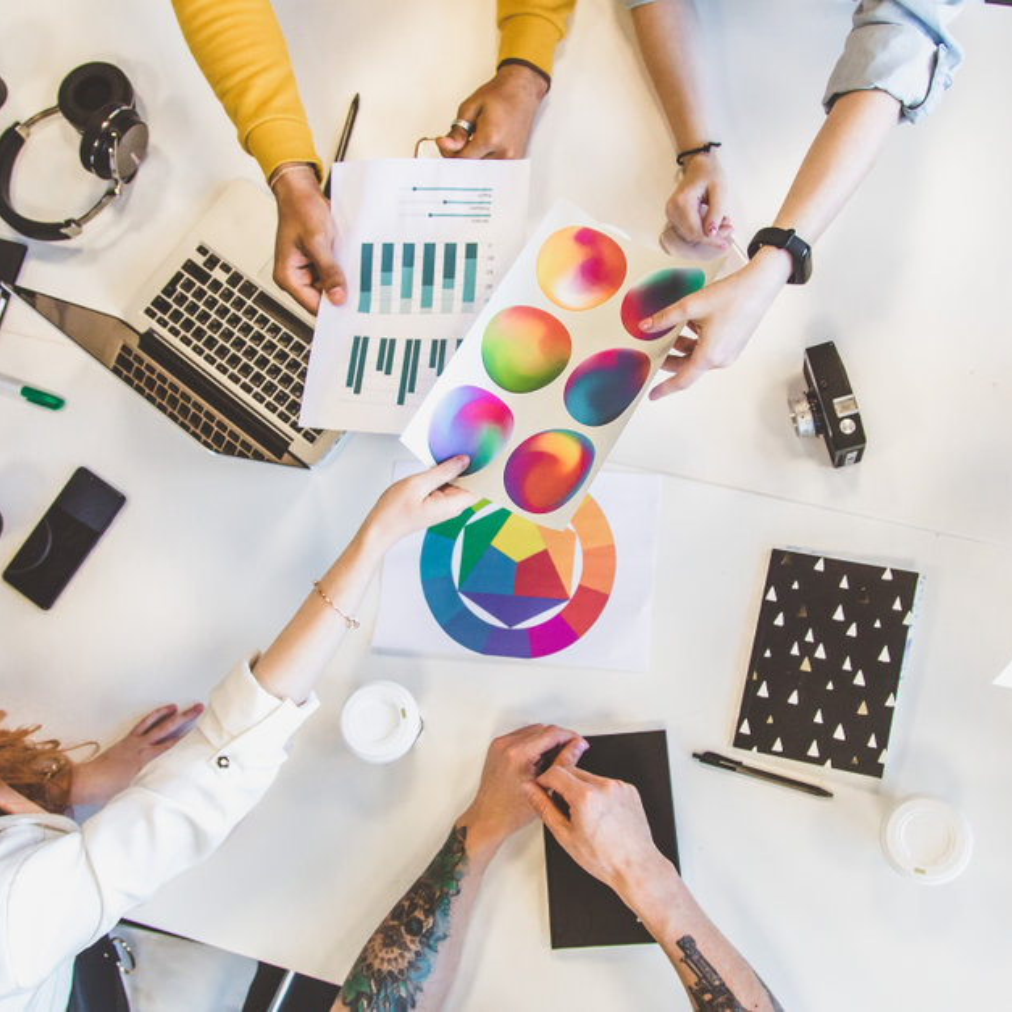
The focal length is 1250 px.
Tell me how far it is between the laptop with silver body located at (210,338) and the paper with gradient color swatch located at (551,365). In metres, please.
0.383
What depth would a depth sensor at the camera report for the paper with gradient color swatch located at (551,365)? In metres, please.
1.098
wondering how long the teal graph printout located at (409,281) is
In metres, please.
0.281
